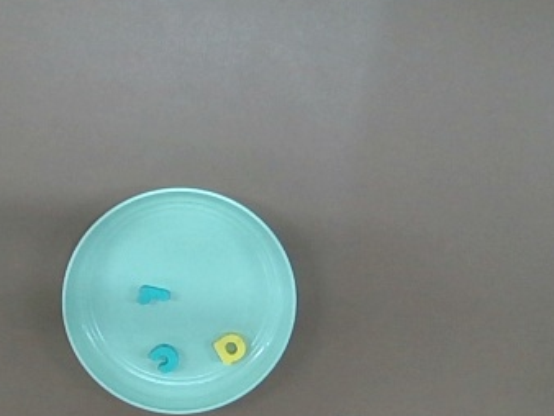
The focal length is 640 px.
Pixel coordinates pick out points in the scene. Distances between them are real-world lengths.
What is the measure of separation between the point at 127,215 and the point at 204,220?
2.62 inches

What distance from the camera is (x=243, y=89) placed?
54.1 cm

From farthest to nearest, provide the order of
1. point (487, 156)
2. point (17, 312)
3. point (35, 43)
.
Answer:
point (487, 156) > point (17, 312) > point (35, 43)

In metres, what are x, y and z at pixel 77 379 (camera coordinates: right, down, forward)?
(-0.180, 0.155, 0.558)

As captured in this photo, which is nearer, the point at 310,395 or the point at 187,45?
the point at 187,45

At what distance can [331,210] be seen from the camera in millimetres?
570

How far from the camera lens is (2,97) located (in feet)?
1.67

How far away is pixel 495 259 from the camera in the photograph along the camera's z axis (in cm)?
60.0

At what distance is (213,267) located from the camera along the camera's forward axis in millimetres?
557

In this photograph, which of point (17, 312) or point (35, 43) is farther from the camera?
point (17, 312)

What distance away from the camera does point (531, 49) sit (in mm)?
574

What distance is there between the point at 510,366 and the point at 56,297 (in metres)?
0.42

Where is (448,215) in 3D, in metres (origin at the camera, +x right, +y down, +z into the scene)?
(0.149, 0.006, 0.586)

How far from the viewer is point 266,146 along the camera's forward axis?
55.2cm

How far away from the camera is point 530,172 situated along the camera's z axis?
592 millimetres

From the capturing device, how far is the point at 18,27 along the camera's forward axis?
50.3 centimetres

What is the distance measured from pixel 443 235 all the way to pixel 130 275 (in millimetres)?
279

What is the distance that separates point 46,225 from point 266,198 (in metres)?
0.19

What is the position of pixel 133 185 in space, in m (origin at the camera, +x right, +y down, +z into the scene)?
(-0.124, -0.019, 0.539)

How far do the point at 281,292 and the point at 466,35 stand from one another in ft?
0.89

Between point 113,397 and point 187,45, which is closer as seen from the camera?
point 187,45

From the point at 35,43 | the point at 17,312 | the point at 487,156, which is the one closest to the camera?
the point at 35,43

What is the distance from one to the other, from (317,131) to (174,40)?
145 millimetres
